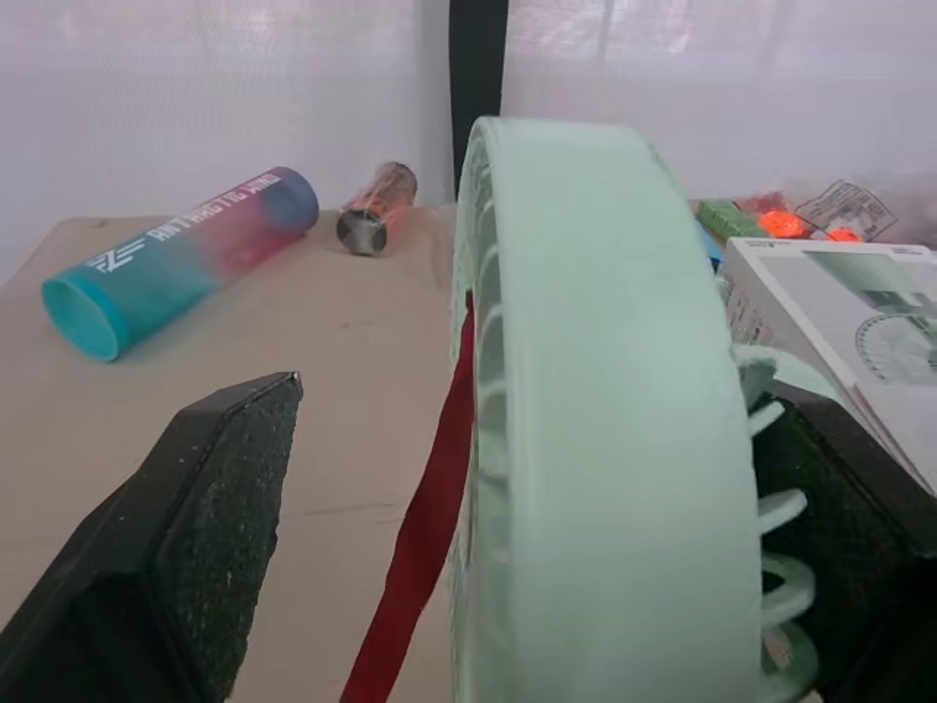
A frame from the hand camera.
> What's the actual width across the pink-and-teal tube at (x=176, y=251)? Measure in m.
0.062 m.
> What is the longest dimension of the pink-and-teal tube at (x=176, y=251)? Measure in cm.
22.8 cm.
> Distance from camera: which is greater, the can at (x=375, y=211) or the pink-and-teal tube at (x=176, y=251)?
The can.
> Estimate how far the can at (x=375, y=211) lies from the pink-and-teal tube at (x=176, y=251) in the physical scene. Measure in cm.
17.0 cm.
